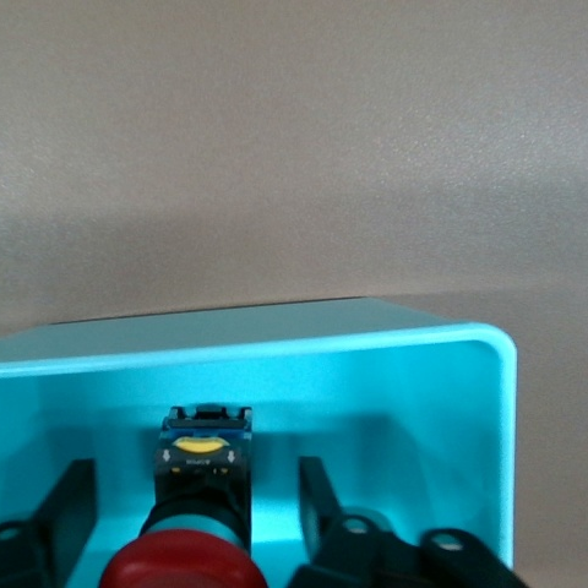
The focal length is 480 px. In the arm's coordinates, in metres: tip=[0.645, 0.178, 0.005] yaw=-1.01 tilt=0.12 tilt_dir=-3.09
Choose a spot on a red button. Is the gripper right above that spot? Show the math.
Red button: at (190, 566)
Where the gripper would land: (201, 462)
Error right in the picture ≈ 0.008 m, after correcting for the viewing angle (in raw pixels, the point is left of the landing spot)
Error up in the picture ≈ 0.024 m, after correcting for the viewing angle (in raw pixels, the point is below the landing spot)
Picture right, in the arm's axes = (cos(yaw), sin(yaw)) = (cos(-1.01), sin(-1.01)) = (0.532, -0.847)
Picture up, in the arm's axes = (-sin(yaw), cos(yaw)) = (0.847, 0.532)
Move = error right * picture right + error up * picture up = 0.008 * (0.532, -0.847) + 0.024 * (0.847, 0.532) = (0.025, 0.006) m
Goal = tip + move = (0.645, 0.178) + (0.025, 0.006) = (0.670, 0.184) m
Distance to move = sqrt(0.025^2 + 0.006^2) = 0.026 m
Lined up (within 0.02 m)? 0.026 >= 0.02, so no
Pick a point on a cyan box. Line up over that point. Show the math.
Cyan box: at (384, 392)
Where the gripper would land: (201, 462)
Error right in the picture ≈ 0.065 m
Error up in the picture ≈ 0.028 m
Picture right, in the arm's axes = (cos(yaw), sin(yaw)) = (cos(-1.01), sin(-1.01)) = (0.532, -0.847)
Picture up, in the arm's axes = (-sin(yaw), cos(yaw)) = (0.847, 0.532)
Move = error right * picture right + error up * picture up = 0.065 * (0.532, -0.847) + 0.028 * (0.847, 0.532) = (0.058, -0.040) m
Goal = tip + move = (0.645, 0.178) + (0.058, -0.040) = (0.703, 0.138) m
Distance to move = sqrt(0.058^2 + (-0.040)^2) = 0.070 m
Already lined up (within 0.02 m)? 0.070 >= 0.02, so no
